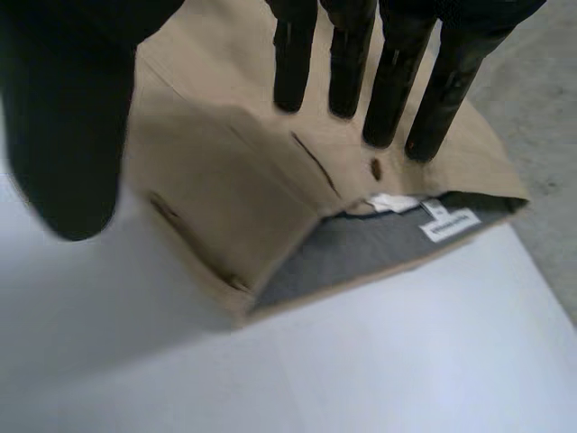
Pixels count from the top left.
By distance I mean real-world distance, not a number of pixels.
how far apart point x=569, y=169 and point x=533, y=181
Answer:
4.5 cm
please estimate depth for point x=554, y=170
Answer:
51.4 cm
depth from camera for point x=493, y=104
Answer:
56.3 cm
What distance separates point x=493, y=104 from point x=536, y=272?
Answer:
27.0 cm
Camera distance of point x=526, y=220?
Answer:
53.8 cm
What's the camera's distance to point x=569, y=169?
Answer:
50.3 cm
